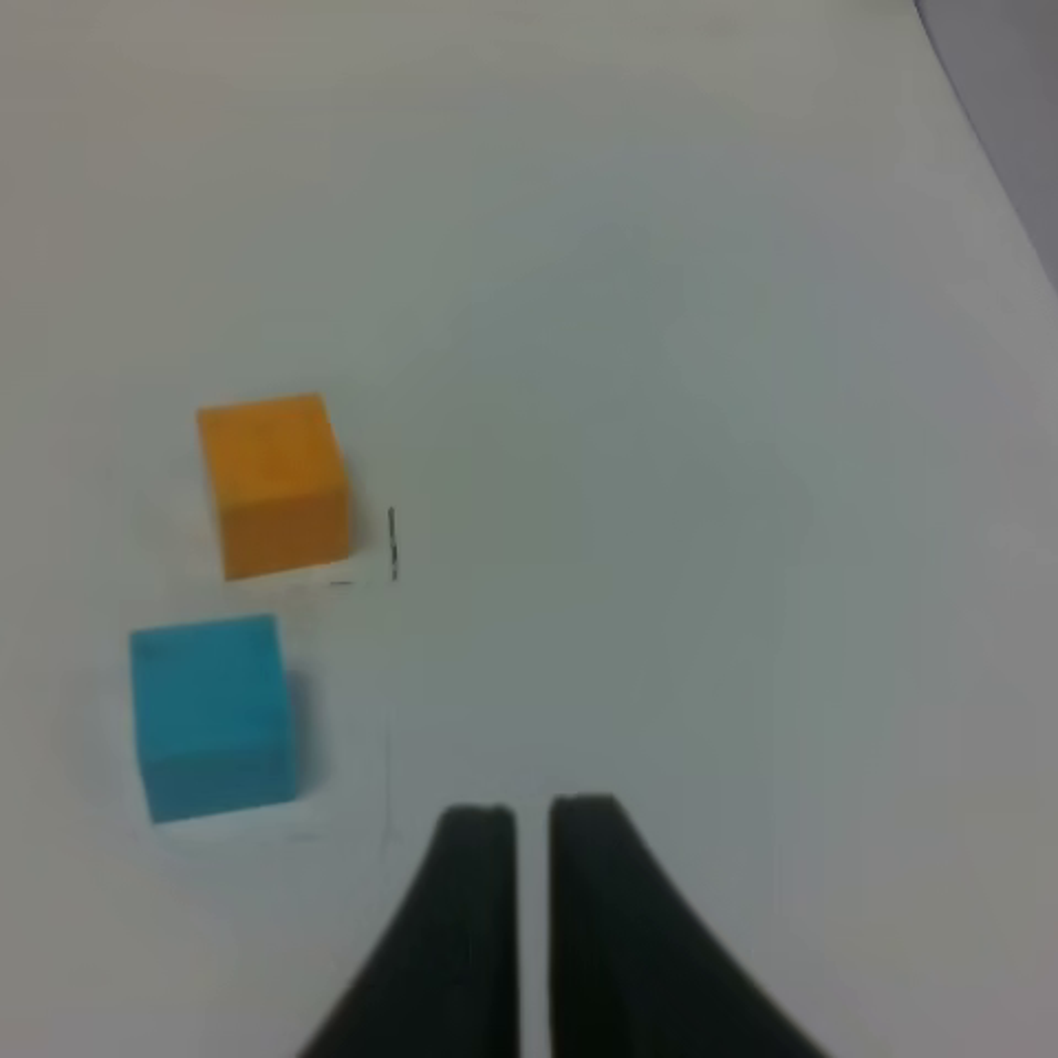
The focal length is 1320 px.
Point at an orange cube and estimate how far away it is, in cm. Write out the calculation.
Pixel: (278, 483)
Edge pixels: (263, 402), (294, 569)
Span in pixels = √((294 - 263)² + (569 - 402)²) = 170 px
True span ≈ 5.4 cm
Distance = focal length × true span / span in pixels = 1320 × 5.4 / 170 = 41.9 cm
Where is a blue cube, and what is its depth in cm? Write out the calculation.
Pixel: (219, 717)
Edge pixels: (199, 622), (228, 811)
Span in pixels = √((228 - 199)² + (811 - 622)²) = 191 px
True span ≈ 5.4 cm
Distance = focal length × true span / span in pixels = 1320 × 5.4 / 191 = 37.3 cm
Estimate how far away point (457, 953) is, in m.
0.089
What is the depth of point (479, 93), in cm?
60.8
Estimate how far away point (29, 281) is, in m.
0.511
